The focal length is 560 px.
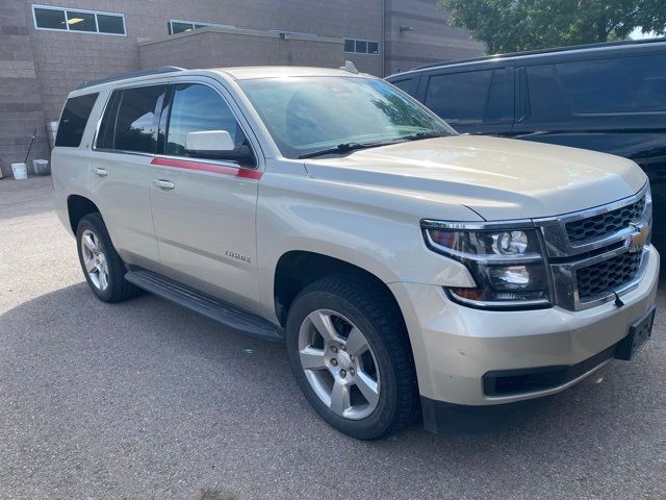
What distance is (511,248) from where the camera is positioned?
7.58 ft

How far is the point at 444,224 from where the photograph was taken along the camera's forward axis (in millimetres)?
2352

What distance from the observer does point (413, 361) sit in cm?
263

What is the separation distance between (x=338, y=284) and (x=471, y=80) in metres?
3.80

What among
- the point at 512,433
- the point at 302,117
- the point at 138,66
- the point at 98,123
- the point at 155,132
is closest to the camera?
the point at 512,433

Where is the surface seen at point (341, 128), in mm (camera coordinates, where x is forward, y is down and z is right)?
(3539, -769, 56)

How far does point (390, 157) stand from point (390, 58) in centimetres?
2588

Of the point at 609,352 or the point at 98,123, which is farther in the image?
the point at 98,123

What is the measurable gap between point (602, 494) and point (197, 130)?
314cm

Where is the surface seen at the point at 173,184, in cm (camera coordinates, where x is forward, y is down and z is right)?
(384, -45, -110)

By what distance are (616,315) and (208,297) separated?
2.61 metres

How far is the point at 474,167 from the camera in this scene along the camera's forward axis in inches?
110

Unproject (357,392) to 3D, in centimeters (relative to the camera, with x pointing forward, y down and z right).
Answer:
(309, 79, 14)

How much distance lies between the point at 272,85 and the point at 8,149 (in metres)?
16.2

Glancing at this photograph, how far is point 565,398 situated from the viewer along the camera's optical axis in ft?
10.5

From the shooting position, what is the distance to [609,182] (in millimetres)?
2684

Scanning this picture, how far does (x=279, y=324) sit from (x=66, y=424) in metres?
1.37

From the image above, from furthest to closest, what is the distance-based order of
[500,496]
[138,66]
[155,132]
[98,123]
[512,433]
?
[138,66] > [98,123] > [155,132] > [512,433] > [500,496]

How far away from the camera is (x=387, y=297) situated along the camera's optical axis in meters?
2.74

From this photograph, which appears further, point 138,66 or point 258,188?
point 138,66

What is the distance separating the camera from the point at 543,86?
17.2 feet

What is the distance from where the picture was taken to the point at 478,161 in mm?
2922

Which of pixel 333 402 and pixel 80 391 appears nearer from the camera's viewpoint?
pixel 333 402
